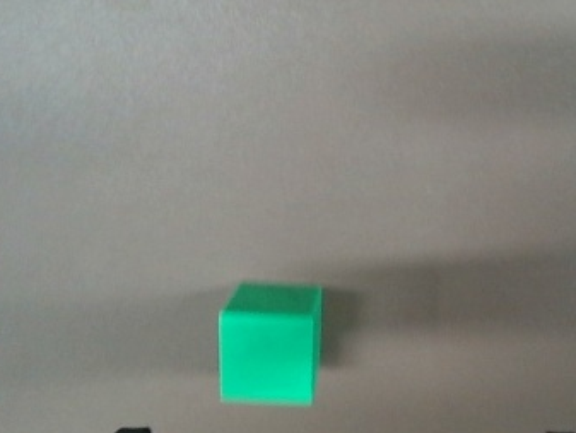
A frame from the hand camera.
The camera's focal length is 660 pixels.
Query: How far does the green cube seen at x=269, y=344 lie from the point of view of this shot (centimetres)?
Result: Roughly 23.2 cm from the viewpoint.
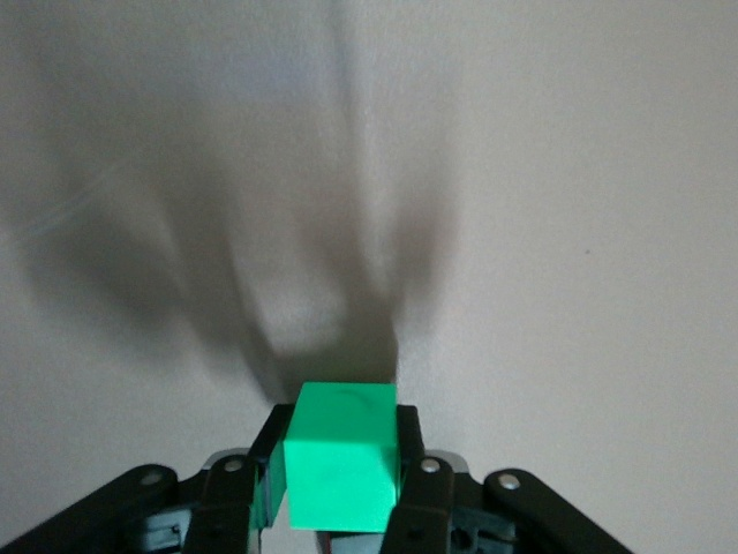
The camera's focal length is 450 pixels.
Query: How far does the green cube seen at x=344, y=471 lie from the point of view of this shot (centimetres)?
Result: Roughly 13.6 cm from the viewpoint.
